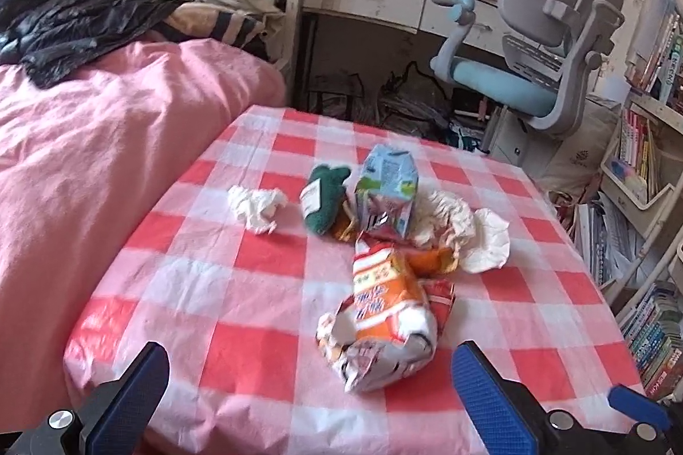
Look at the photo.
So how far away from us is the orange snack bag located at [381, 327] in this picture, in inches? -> 8.9 inches
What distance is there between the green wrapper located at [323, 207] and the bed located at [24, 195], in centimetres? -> 26.7 centimetres
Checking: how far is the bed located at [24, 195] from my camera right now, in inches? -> 8.8 inches
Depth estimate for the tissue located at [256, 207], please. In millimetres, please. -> 314 millimetres
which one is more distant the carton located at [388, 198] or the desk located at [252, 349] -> The carton
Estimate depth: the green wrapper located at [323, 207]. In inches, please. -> 12.2 inches
